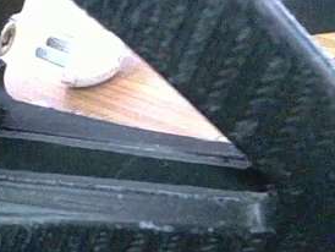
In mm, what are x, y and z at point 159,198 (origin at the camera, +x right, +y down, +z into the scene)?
(-1, 8, 55)

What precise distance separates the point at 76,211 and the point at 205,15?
2.4cm

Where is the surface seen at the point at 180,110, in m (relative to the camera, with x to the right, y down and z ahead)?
(0.006, -0.007, 0.247)

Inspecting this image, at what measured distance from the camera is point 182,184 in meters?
0.06

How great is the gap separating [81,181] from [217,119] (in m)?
0.02

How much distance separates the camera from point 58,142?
0.06 meters

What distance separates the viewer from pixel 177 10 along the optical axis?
0.04 meters

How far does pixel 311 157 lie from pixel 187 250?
0.051 feet

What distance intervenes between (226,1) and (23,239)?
3.0cm

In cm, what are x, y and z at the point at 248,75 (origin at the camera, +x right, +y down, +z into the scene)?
(0.7, -0.4, 4.3)

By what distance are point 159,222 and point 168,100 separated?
0.21 meters

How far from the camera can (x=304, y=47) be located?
43 millimetres

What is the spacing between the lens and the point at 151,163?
6.2 centimetres

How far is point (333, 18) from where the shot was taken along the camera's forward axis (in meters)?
0.29

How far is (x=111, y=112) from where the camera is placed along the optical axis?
251mm

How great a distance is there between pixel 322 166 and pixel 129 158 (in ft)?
0.08

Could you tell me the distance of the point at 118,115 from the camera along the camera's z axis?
249mm

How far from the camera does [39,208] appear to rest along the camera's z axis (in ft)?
0.16

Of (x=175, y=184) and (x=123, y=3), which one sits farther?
(x=175, y=184)
